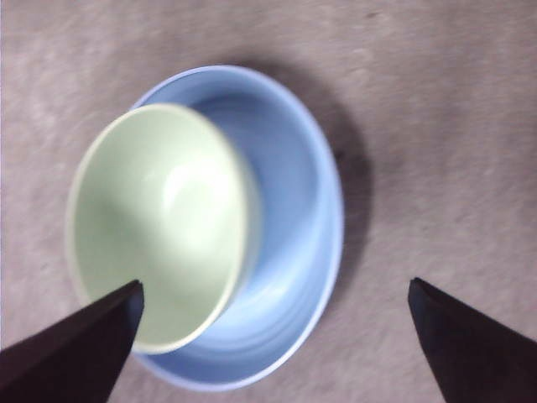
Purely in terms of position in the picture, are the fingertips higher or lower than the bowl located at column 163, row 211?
lower
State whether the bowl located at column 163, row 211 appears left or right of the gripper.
left
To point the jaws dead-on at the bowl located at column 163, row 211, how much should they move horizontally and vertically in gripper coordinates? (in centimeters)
8.4 centimeters to the left; 3.8 centimeters down
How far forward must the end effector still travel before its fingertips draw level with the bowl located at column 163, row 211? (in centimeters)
15.5 centimeters
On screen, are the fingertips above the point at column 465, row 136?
no
